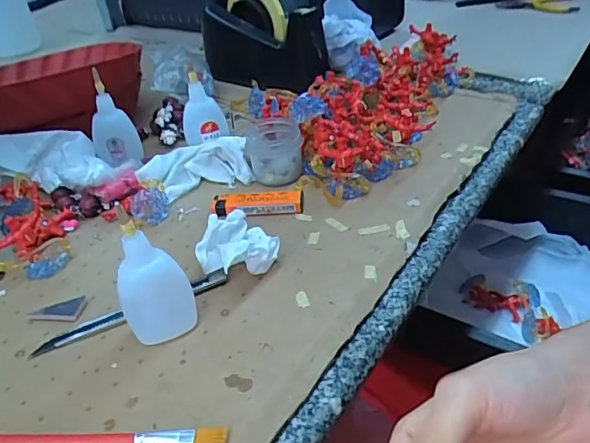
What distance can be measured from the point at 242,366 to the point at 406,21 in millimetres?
709

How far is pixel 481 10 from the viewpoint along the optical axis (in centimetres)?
88.5

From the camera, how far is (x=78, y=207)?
0.469 metres

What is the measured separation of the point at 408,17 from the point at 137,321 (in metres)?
0.712

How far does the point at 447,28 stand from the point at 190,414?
78.7 centimetres

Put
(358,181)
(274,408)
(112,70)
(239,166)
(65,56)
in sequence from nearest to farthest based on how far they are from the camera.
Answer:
(274,408) < (358,181) < (239,166) < (112,70) < (65,56)

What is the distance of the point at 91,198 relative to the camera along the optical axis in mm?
474

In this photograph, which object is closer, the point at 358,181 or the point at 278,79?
the point at 358,181

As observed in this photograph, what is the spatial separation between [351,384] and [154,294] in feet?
0.445

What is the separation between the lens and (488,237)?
27.76 inches

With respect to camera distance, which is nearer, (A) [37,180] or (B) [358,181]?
(B) [358,181]

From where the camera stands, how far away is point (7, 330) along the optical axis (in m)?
0.367

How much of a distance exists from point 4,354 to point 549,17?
892 millimetres

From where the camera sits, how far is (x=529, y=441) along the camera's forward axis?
0.232 metres

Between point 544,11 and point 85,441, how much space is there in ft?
2.979

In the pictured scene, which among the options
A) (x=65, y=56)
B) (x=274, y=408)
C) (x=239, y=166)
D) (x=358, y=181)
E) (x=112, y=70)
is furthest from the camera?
(x=65, y=56)

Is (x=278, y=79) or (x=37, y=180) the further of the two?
(x=278, y=79)

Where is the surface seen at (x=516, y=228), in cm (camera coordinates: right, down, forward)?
(30.9, 0.9, 70.3)

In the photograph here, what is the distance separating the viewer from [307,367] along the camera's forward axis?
1.023 feet

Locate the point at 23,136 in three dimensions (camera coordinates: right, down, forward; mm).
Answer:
(-278, -87, 515)

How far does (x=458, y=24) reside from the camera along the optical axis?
851mm

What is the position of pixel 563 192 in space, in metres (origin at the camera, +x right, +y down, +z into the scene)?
(0.377, -0.041, 0.708)

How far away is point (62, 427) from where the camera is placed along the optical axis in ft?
0.960
